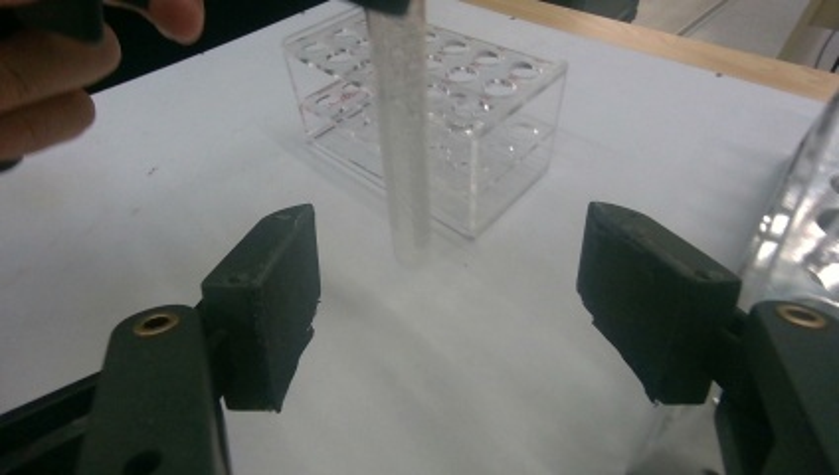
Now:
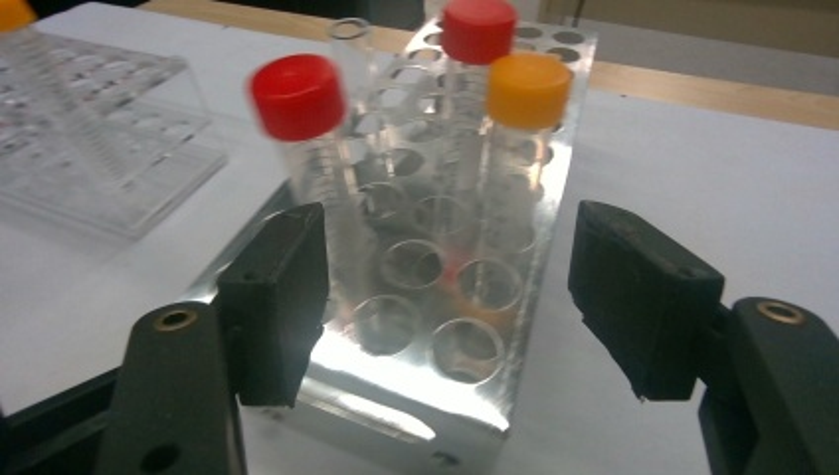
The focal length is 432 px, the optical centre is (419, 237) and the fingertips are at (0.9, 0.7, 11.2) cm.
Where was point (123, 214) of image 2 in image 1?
[468, 215]
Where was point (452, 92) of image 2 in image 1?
out of view
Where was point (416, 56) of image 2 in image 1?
out of view
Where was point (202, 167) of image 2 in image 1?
[531, 175]
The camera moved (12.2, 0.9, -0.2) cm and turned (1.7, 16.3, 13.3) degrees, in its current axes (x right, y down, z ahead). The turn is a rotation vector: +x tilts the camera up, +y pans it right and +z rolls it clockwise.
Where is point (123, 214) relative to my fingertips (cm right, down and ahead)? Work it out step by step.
Same point in image 1: (468, 215)
Lens distortion: small
With the camera's turn undone = (468, 215) rotated by (-1.7, -16.3, -13.3) degrees = (340, 231)
Shift in x = 340 - 123 = 217 px
Pixels from centre = 340 - 419 = -79 px
Depth = (focal length * move right - pixels from centre * move ahead) / shift = (432 * 12.2 - (-79) * (-0.2)) / 217 = (5270.4 - 15.8) / 217 = 5254.6 / 217 = 24.2 cm
Right of the camera = (x - centre x) * depth / focal length = (123 - 419) * 24.2 / 432 = -16.6 cm
Down from the camera = (y - centre y) * depth / focal length = (214 - 237) * 24.2 / 432 = -1.3 cm
Offset = (right, down, depth) - fingertips = (-16.6, -1.3, 24.2) - (0.9, 0.7, 11.2) = (-17.5, -2.0, 13.0) cm
Would the fingertips close on that exact spot? no
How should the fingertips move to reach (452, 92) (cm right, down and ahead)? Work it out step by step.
Same point in image 1: out of view, so can't triangulate
Depth by eye ~ 13.0 cm
Right of the camera = (x - centre x) * depth / focal length = (452 - 419) * 13.0 / 432 = 1.0 cm
Down from the camera = (y - centre y) * depth / focal length = (92 - 237) * 13.0 / 432 = -4.4 cm
Offset = (right, down, depth) - fingertips = (1.0, -4.4, 13.0) - (0.9, 0.7, 11.2) = (0.1, -5.1, 1.8) cm
Would the fingertips close on that exact spot? no
